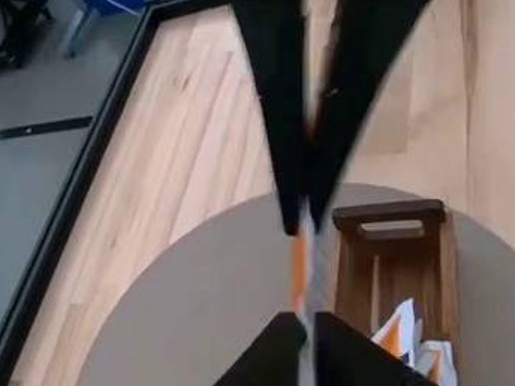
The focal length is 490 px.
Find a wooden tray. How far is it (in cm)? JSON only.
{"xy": [397, 235], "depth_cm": 32.6}
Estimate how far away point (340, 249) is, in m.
0.32
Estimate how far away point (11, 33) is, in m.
2.63
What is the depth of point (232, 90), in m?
0.52
